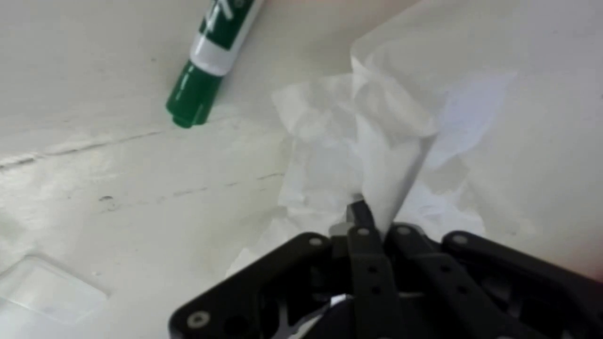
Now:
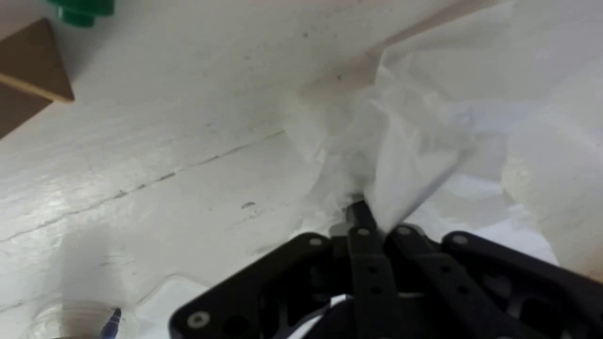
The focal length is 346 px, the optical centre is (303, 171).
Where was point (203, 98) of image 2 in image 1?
[59, 97]
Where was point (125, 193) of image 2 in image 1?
out of view
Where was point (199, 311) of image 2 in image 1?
on the gripper
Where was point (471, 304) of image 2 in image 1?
on the gripper
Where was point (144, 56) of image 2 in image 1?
[3, 54]
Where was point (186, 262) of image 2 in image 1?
[44, 245]
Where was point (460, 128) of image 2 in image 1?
[296, 157]
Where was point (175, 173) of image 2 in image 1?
[33, 159]
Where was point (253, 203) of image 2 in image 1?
[111, 197]
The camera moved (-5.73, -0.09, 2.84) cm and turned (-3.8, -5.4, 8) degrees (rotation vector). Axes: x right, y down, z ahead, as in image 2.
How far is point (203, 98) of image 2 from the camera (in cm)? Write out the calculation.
Same point in image 1: (59, 97)
Lens distortion: small
With the camera's turn undone = (59, 97) rotated by (3.8, 5.4, -8) degrees = (93, 109)
Shift in x = 93 − 203 = -110 px
Pixels from centre = 93 − 303 = -210 px
Depth = (focal length × move right − pixels from centre × move ahead) ÷ shift = (346 × (-5.73) − (-210) × 2.84) ÷ (-110) = (-1982.58 − (-596.4)) ÷ (-110) = -1386.18 ÷ (-110) = 12.6 cm
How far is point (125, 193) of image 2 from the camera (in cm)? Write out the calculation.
Same point in image 1: out of view, so can't triangulate
Depth ≈ 14.5 cm
